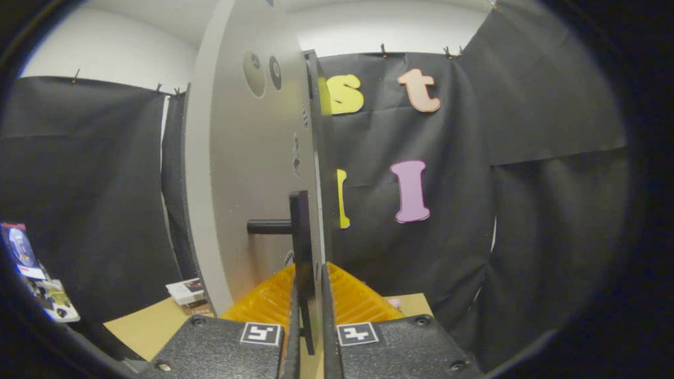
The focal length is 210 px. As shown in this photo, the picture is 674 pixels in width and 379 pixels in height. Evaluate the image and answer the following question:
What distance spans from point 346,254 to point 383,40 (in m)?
1.374

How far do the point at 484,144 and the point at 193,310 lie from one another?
58.92 inches

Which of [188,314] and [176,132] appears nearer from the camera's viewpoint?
[188,314]

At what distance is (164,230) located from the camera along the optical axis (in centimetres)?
86.1

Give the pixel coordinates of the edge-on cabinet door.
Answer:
(249, 171)

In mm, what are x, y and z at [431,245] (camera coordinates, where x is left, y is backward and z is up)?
(-458, -918, -304)

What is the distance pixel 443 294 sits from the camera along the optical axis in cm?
89.6

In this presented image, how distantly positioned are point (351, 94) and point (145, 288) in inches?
62.36

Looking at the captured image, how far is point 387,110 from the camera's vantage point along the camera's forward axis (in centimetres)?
92.3

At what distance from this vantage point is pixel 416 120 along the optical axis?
0.898 metres

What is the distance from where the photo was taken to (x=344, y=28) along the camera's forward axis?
3.261 ft

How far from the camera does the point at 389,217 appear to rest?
952mm

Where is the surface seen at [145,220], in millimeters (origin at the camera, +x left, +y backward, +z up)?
(966, -757, -200)

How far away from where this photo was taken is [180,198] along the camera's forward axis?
0.907 m

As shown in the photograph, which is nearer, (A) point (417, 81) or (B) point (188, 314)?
(B) point (188, 314)

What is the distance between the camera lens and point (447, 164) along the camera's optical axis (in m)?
0.883

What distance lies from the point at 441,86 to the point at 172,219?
5.306 feet
